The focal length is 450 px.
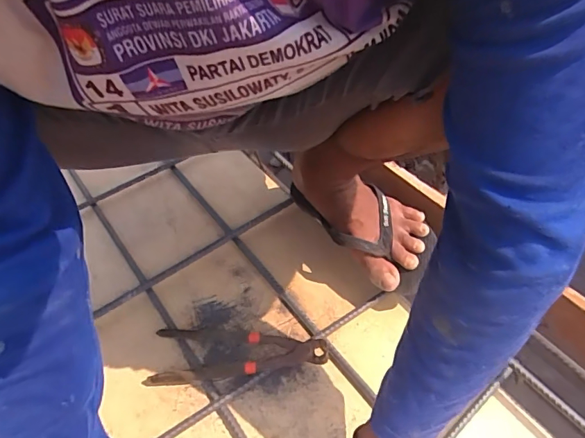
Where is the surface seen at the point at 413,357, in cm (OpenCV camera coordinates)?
(9.7, 11.1, 35.4)

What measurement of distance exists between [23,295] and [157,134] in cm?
22.2

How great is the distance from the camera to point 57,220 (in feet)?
1.15

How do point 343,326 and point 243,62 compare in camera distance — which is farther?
point 343,326

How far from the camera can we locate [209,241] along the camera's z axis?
72.0cm

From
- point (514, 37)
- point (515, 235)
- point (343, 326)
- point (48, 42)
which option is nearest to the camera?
point (514, 37)

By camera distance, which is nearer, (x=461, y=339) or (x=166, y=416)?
(x=461, y=339)

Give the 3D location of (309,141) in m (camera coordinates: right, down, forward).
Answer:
(0.020, -0.086, 0.496)

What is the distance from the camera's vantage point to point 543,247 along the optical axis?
266mm

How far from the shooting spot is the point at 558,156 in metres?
0.24

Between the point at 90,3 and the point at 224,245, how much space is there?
19.74 inches

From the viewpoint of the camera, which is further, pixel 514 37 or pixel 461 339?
pixel 461 339

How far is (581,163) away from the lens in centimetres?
23.9

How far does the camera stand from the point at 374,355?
0.58m

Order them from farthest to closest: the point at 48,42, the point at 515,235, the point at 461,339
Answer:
the point at 461,339, the point at 515,235, the point at 48,42

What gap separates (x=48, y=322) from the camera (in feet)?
1.11

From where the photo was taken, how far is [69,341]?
1.166ft

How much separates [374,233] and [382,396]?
9.40 inches

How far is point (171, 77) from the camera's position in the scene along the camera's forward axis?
10.03 inches

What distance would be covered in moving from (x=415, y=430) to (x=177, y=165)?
0.58 metres

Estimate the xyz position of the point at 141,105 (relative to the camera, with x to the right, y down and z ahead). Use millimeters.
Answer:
(-88, -67, 274)

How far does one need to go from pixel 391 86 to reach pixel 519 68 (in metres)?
0.13

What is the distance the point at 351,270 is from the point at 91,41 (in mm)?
498
